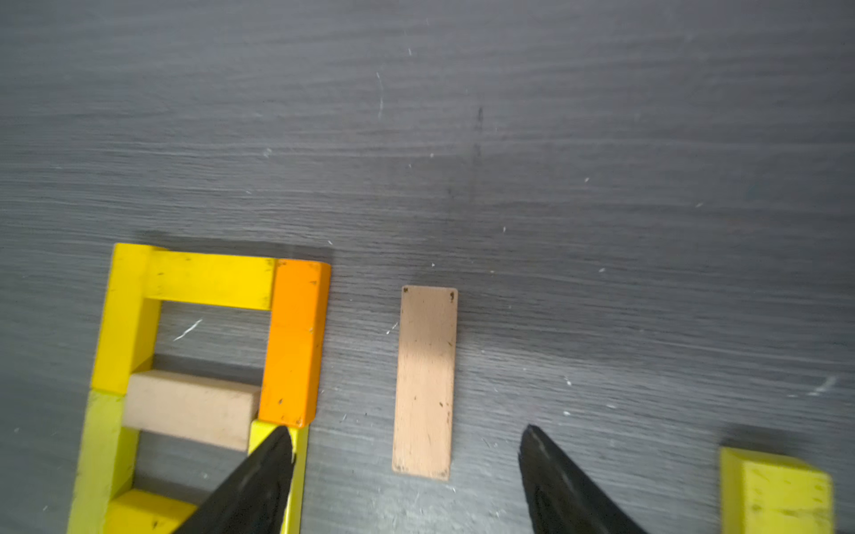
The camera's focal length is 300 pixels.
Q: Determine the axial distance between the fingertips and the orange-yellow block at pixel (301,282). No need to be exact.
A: Approx. 0.09 meters.
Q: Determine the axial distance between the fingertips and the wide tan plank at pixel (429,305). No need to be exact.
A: Approx. 0.07 meters.
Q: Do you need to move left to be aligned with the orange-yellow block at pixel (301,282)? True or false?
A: True.
